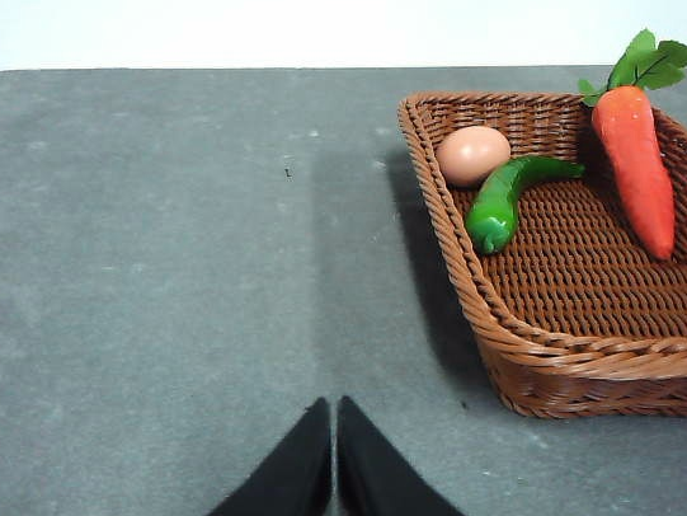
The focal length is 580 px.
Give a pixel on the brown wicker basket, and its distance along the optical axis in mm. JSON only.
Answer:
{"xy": [579, 364], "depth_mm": 214}

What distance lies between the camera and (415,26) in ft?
2.29

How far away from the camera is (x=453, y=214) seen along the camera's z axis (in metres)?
0.30

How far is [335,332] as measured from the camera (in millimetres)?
316

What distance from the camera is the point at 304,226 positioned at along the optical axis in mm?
406

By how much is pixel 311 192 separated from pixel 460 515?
38.4cm

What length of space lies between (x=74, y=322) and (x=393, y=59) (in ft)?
1.74

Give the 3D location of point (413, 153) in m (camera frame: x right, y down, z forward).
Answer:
(0.044, -0.066, 0.366)

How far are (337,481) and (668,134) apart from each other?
33.8 centimetres

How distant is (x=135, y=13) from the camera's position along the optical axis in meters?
0.65

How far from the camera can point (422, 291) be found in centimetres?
34.9

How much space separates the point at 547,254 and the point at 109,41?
0.55 m

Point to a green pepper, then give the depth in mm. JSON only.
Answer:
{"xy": [503, 198], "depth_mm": 360}

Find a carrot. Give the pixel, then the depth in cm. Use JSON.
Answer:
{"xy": [638, 167], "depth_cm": 38.8}

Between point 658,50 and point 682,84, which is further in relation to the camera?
point 682,84

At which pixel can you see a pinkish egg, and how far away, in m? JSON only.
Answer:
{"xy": [471, 153], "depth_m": 0.416}

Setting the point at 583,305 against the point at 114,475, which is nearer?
the point at 114,475

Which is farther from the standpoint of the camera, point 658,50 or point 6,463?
point 658,50

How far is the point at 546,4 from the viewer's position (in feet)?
2.31

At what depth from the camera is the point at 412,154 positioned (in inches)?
14.42

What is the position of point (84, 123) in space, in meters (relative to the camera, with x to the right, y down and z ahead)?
(-0.244, -0.126, 0.547)
